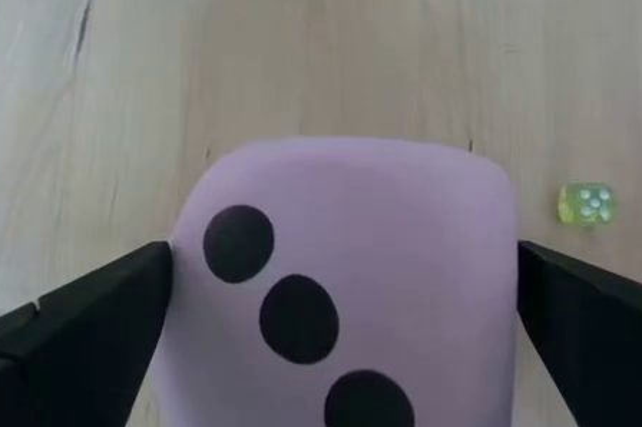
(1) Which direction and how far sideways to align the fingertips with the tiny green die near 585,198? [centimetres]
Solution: 8.9cm right
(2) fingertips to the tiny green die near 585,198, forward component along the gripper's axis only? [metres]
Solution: 0.055m
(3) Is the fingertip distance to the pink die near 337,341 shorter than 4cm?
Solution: yes
